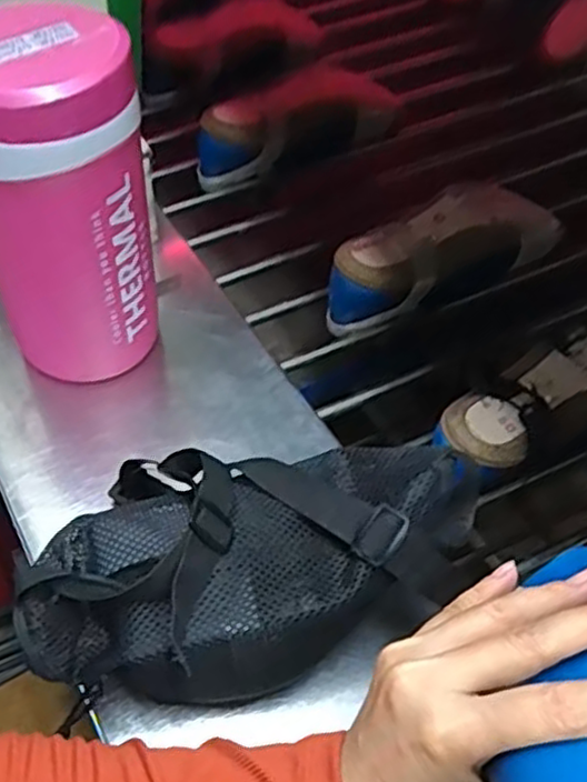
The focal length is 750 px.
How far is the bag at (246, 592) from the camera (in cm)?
43.6
